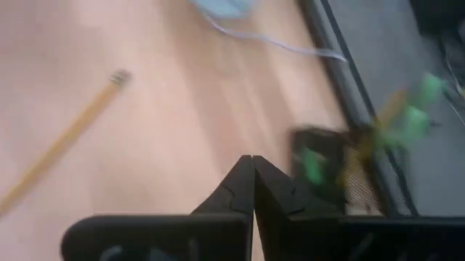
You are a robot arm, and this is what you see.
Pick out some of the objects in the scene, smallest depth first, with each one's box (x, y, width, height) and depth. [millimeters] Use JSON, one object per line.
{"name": "yellow pencil", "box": [0, 70, 130, 145], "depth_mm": 271}
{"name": "green plastic object", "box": [302, 148, 22, 37], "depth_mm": 341}
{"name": "white cord", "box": [201, 11, 146, 51], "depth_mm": 395}

